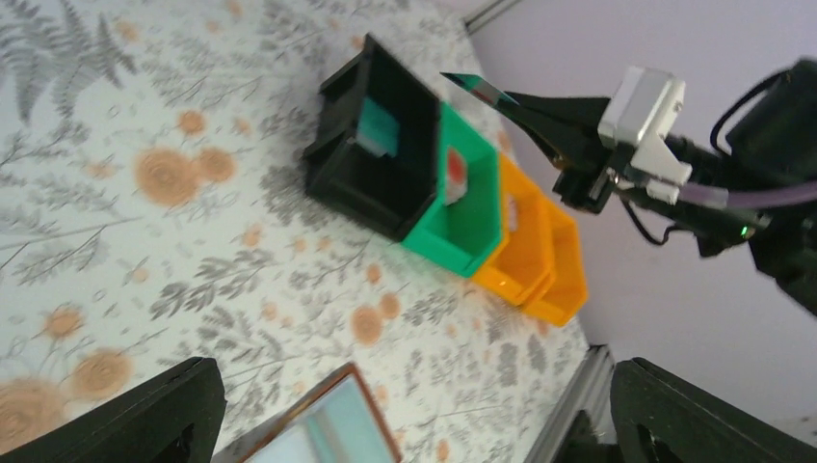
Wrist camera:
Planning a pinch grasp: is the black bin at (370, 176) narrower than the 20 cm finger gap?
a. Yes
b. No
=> a
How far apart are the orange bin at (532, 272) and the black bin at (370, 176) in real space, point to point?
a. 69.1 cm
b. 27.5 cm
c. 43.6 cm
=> b
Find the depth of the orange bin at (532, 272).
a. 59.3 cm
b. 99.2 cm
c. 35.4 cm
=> a
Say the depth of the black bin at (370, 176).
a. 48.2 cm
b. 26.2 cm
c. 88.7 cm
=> a
